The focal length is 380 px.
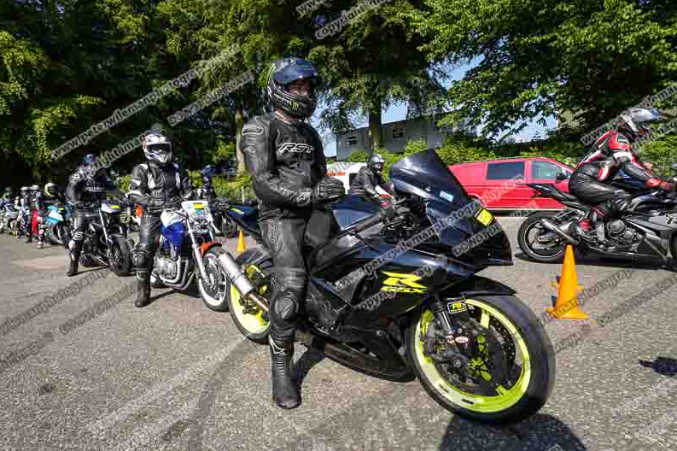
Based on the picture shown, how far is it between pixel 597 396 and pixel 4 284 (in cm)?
778

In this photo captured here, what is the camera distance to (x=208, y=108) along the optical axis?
29032 millimetres

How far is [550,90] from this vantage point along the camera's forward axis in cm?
1497

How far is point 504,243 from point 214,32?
92.8ft

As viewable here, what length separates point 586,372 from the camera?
253 cm

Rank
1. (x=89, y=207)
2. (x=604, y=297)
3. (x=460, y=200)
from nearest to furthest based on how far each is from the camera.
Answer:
(x=460, y=200)
(x=604, y=297)
(x=89, y=207)

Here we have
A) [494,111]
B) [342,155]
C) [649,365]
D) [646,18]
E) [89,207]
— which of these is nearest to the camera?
[649,365]

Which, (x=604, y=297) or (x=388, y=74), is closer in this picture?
(x=604, y=297)

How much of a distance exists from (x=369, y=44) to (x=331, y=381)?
22221 mm

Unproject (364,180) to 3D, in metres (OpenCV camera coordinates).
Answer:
(0.50, -0.84, 7.08)

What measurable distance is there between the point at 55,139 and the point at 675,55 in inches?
1015

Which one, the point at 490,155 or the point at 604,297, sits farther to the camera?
the point at 490,155

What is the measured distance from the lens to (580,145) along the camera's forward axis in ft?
48.9

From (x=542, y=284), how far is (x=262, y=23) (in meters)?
22.1

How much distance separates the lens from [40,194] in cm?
1161

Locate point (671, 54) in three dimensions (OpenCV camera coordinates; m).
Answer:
(10.93, -5.62, 12.35)

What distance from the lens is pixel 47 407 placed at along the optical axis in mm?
2372

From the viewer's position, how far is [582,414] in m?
2.09

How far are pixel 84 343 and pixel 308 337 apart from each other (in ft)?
7.51

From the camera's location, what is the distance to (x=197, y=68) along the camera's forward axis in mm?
24410

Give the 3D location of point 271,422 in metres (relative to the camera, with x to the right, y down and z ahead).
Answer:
(-0.39, 1.12, 2.14)

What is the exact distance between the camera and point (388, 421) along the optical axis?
2.10 meters

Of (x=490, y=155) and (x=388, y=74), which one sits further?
(x=388, y=74)
